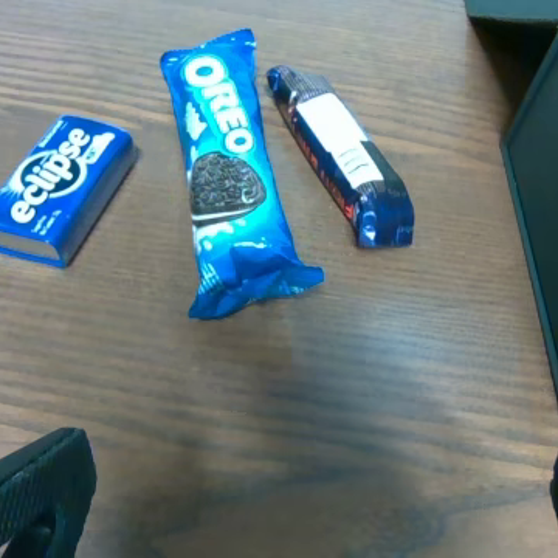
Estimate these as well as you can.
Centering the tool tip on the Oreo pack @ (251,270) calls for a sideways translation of 2.7cm left.
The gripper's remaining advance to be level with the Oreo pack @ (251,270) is 11.4cm.
